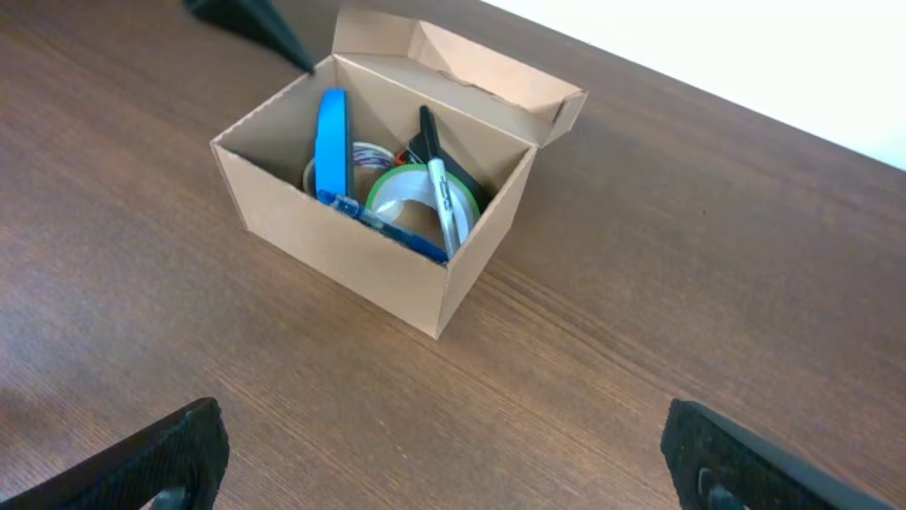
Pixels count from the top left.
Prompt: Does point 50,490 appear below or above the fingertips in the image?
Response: below

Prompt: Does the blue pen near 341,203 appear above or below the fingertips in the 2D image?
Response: above

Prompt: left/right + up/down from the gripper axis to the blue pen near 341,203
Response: 3.0 in to the left and 1.2 in down

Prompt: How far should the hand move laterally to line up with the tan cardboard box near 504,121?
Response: 1.7 in to the right

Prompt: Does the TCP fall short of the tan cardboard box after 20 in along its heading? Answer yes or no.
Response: no

